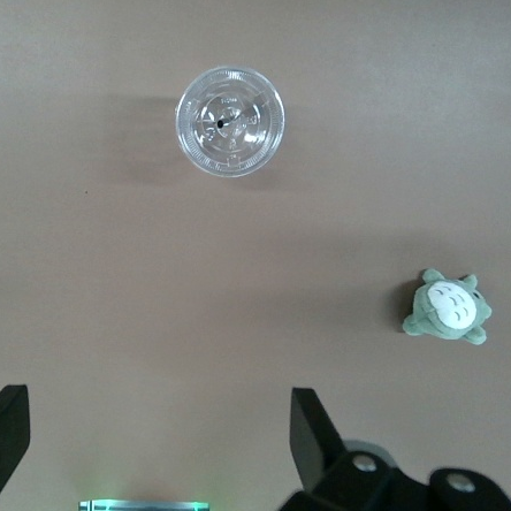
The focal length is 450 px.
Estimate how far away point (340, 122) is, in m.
0.550
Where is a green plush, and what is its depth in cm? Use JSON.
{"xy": [450, 310], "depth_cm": 54.8}
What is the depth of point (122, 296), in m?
0.587
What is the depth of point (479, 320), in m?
0.564
